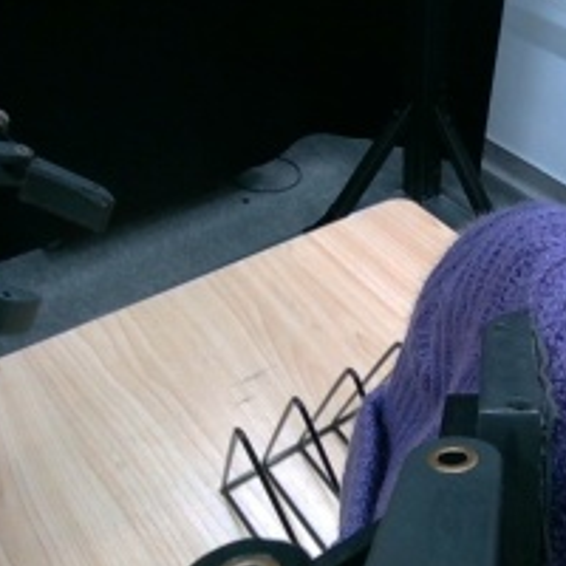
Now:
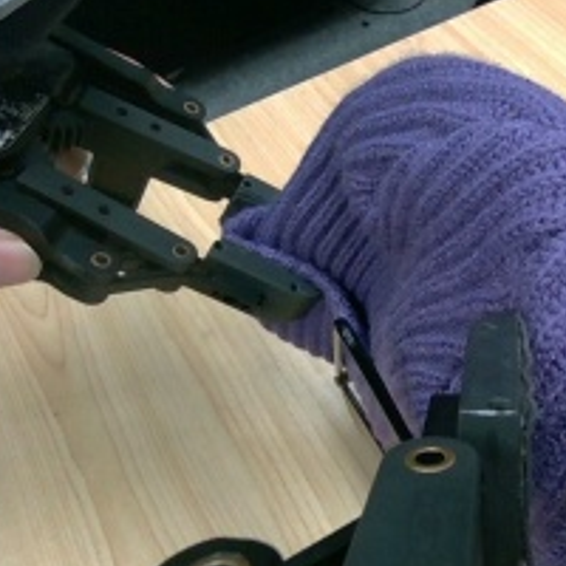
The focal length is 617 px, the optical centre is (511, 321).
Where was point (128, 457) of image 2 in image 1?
[56, 556]
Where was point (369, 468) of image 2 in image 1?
hidden
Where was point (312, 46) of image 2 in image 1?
[195, 219]
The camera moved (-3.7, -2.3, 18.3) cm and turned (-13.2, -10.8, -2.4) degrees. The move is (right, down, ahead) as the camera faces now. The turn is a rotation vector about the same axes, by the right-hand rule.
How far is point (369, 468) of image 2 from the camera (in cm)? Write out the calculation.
In image 1: hidden, so can't triangulate
Estimated depth ~ 29.6 cm
